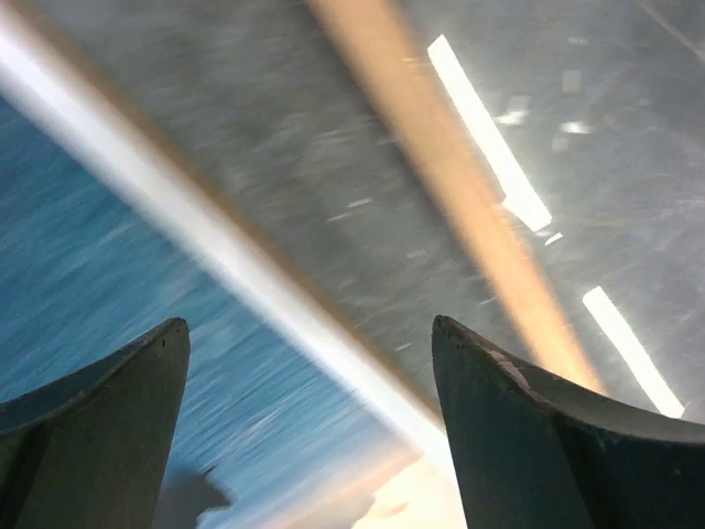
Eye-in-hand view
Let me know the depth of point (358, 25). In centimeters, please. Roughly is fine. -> 16 cm
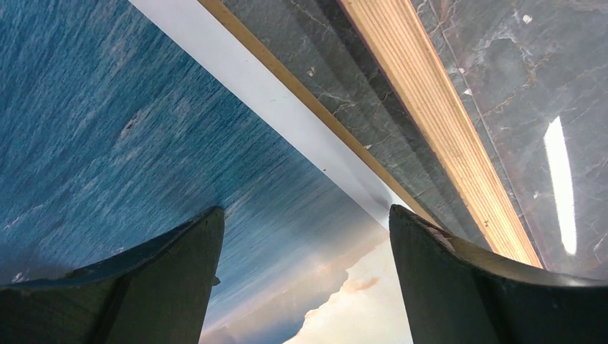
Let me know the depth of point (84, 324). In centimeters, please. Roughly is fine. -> 6 cm
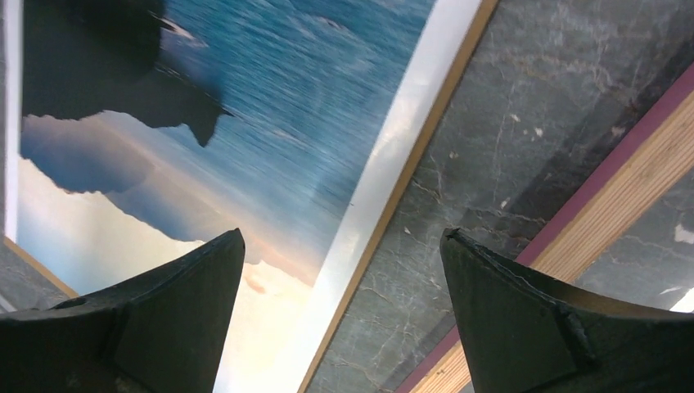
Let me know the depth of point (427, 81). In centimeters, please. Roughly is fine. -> 15 cm
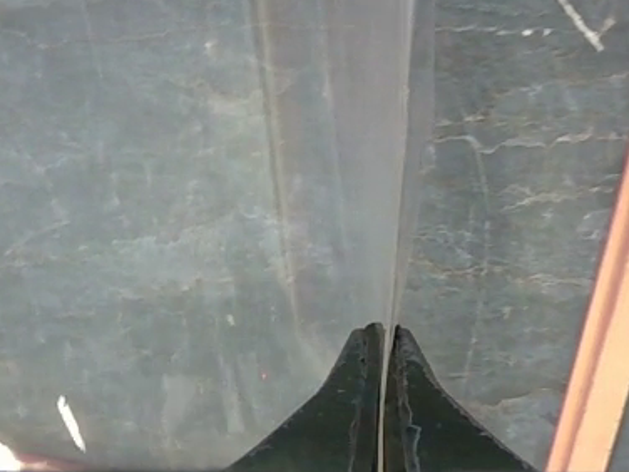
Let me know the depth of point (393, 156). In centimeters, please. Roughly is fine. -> 29 cm
